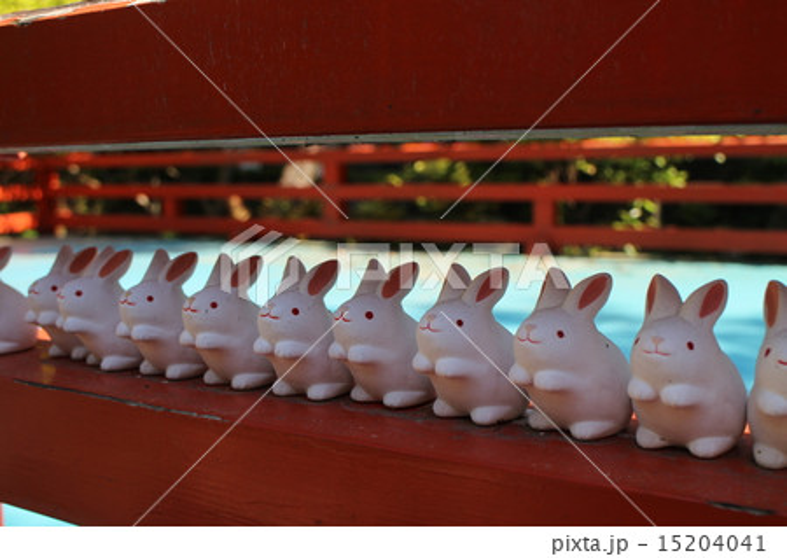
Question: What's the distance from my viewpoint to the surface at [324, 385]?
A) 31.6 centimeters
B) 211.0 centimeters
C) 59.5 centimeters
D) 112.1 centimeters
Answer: C) 59.5 centimeters

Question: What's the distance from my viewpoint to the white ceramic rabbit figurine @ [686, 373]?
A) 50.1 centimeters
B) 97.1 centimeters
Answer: A) 50.1 centimeters

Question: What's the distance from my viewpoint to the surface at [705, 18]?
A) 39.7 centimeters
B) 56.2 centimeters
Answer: A) 39.7 centimeters

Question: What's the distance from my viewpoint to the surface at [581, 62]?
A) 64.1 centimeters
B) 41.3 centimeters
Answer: B) 41.3 centimeters

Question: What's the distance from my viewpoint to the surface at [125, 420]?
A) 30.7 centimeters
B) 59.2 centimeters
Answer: B) 59.2 centimeters

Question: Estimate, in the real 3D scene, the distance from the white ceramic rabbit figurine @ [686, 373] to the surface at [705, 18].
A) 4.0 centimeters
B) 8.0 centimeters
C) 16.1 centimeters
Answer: C) 16.1 centimeters

